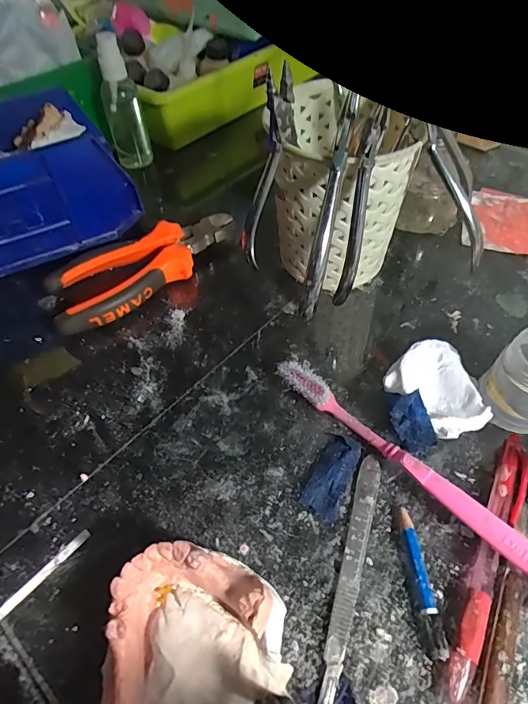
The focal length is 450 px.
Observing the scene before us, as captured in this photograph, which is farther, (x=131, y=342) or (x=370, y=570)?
(x=131, y=342)

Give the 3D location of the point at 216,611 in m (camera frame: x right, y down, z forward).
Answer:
(-0.021, 0.115, 0.200)

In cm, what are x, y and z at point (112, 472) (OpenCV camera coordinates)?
(-8.8, 6.9, 26.0)

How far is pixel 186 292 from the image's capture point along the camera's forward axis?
0.354 m

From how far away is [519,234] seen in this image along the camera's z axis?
367mm

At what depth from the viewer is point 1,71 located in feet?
1.212

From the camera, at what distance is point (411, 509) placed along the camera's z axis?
0.789 feet

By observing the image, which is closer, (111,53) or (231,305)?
(231,305)

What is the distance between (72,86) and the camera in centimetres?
40.3

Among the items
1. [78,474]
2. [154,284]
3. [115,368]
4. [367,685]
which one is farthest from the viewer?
[154,284]

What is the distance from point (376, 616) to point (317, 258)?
18.3 centimetres

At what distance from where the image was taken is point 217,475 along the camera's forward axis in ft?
0.839

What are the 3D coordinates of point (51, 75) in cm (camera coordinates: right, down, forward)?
(-18.5, -24.0, 39.2)

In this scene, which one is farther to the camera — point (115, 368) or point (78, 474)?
point (115, 368)

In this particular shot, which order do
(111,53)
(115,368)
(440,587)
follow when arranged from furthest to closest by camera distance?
(111,53) > (115,368) > (440,587)

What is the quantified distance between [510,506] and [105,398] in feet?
0.786

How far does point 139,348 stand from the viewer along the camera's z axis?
1.025ft

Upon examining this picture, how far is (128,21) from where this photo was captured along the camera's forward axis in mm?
438

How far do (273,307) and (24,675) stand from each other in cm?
25.0

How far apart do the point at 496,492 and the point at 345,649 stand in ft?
0.360

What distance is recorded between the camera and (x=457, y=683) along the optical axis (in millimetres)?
189

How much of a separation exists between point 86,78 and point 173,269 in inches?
8.81

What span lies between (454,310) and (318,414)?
5.19 inches
